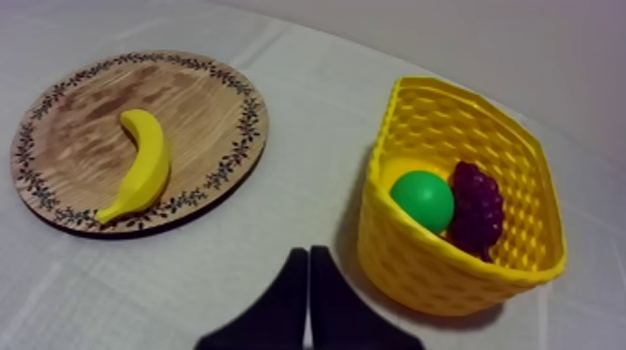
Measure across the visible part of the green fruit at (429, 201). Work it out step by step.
True size ≈ 5.8 cm
Edge pixels: (404, 175), (449, 221)
Size in pixels = √((449 − 404)² + (221 − 175)²) = 64 px
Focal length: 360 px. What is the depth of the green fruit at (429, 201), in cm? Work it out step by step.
Distance = focal length × true size / size in pixels = 360 × 5.8 / 64 = 32.6 cm
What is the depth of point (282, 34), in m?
0.566
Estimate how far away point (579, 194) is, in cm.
46.7
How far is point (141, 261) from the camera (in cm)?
26.0
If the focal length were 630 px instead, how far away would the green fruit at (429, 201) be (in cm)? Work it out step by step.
Distance = focal length × true size / size in pixels = 630 × 5.8 / 64 = 57.1 cm
